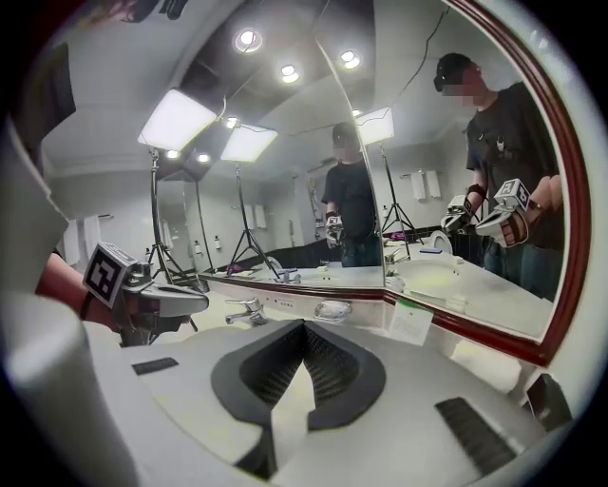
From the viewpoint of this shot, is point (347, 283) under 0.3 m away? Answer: no
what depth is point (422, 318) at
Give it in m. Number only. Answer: 0.21
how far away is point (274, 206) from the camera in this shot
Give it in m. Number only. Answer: 2.29
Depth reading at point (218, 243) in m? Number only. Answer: 1.56
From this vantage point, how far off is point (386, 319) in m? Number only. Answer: 0.34
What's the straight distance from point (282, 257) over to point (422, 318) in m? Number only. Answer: 2.25
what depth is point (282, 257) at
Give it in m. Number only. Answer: 2.37
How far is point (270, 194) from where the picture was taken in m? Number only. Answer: 2.29
